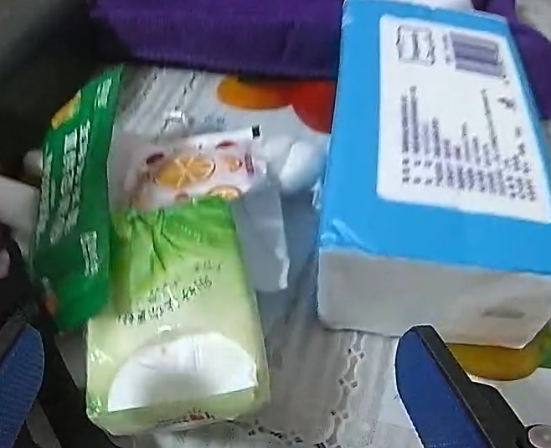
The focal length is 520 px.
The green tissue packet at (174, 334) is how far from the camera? It's about 5.7 in away.
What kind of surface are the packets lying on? They are lying on a white, patterned tablecloth with colourful printed shapes.
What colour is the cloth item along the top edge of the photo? The cloth item along the top edge is purple.
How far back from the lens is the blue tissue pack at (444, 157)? Somewhere near 6.8 in.
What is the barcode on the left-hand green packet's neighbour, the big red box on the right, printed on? The big box on the right is blue and white rather than red, and its barcode is printed on a white panel.
